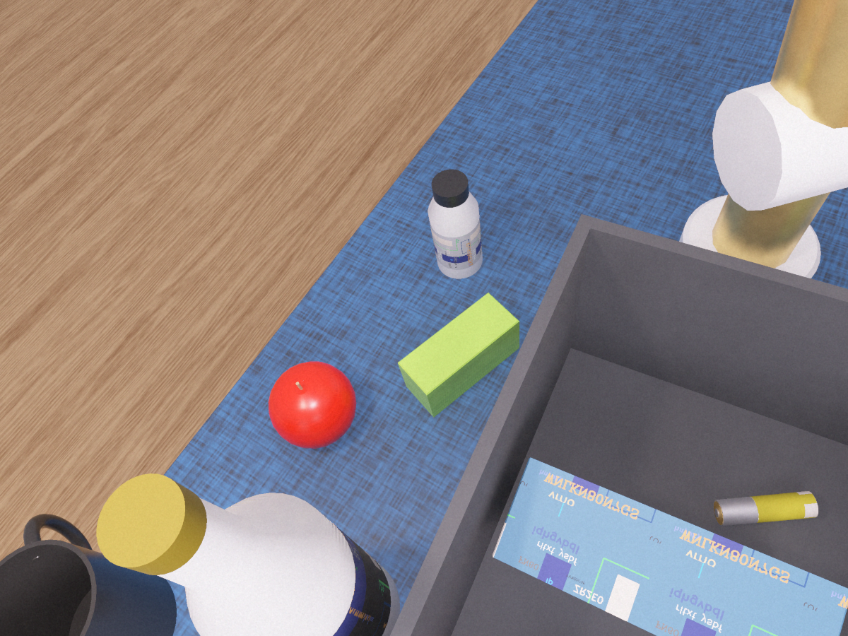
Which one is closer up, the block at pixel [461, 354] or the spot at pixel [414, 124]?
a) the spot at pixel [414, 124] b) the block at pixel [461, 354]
b) the block at pixel [461, 354]
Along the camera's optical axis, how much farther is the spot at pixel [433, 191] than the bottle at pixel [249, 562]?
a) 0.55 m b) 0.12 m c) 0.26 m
c) 0.26 m
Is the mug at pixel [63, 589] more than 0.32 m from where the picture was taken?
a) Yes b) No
a) Yes
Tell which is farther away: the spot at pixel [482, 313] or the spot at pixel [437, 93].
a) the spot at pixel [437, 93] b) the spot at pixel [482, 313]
a) the spot at pixel [437, 93]
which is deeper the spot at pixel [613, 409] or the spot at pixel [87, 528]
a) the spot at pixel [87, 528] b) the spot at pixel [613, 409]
a) the spot at pixel [87, 528]
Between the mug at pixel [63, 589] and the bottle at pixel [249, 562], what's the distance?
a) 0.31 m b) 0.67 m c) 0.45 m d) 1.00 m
a) 0.31 m
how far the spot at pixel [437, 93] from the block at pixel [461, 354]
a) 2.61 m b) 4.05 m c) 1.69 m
c) 1.69 m
